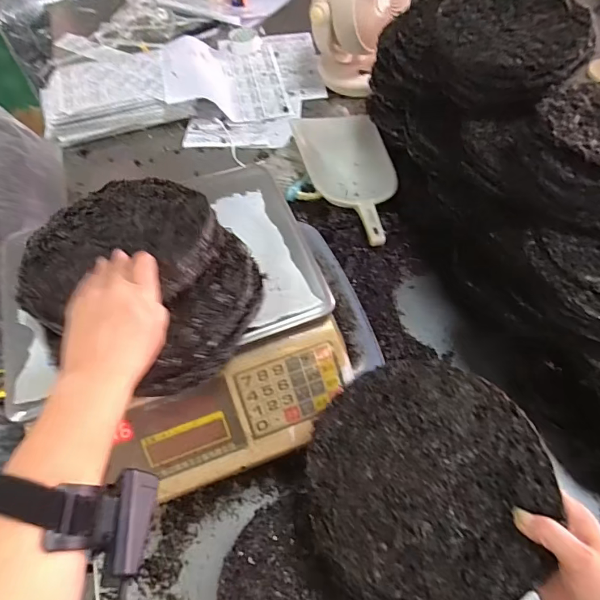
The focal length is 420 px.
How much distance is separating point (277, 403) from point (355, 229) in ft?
1.40

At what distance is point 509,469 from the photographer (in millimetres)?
327

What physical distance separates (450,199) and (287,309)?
17.39 inches

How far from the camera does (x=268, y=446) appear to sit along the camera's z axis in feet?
1.46

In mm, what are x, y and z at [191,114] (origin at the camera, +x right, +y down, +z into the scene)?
(-264, -454, 1030)

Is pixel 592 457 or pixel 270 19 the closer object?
pixel 592 457

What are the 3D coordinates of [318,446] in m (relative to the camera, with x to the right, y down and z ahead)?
(0.017, 0.137, 0.392)

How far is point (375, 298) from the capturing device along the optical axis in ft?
2.39

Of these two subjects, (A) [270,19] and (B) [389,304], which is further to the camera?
(A) [270,19]

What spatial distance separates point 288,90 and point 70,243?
829 millimetres

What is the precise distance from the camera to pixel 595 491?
22.52 inches

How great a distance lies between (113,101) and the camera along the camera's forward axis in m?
0.97

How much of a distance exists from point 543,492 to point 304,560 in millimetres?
252

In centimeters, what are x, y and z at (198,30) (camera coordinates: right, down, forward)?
(-30.0, -79.6, 124.6)

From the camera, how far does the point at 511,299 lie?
0.61m

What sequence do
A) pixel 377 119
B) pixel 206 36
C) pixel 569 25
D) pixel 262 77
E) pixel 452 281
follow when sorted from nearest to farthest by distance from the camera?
pixel 569 25
pixel 452 281
pixel 377 119
pixel 262 77
pixel 206 36

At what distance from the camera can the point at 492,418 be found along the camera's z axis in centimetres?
34.4

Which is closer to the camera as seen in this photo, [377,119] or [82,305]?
[82,305]

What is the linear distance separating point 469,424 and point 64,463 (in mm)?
302

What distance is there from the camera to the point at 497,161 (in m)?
0.58

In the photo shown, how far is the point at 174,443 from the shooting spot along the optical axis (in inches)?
16.90

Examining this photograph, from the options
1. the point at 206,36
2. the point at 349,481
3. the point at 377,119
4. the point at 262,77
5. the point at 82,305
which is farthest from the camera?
the point at 206,36

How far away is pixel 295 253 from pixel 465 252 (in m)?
0.37
